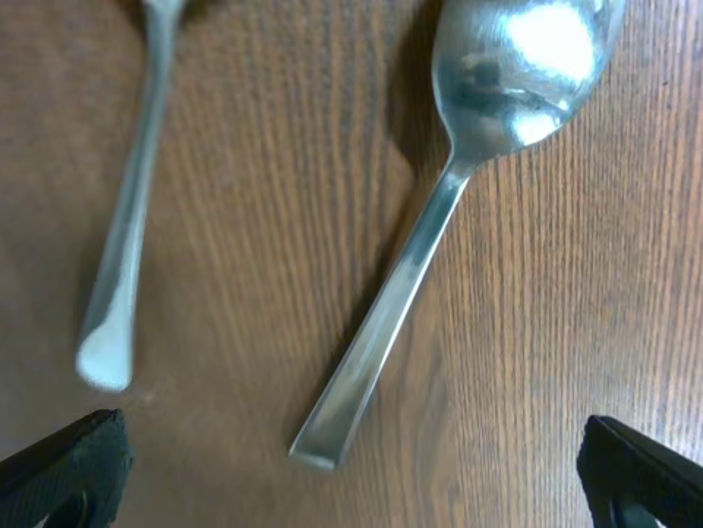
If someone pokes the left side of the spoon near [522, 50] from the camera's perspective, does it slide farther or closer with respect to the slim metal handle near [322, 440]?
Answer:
farther
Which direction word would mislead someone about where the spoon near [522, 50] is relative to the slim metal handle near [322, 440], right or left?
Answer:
left
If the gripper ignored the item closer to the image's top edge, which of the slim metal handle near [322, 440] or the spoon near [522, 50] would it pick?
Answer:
the slim metal handle
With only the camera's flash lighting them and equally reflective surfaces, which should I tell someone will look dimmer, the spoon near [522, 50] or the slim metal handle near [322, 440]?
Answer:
the slim metal handle
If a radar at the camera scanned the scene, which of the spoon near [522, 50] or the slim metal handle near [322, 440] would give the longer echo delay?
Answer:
the slim metal handle
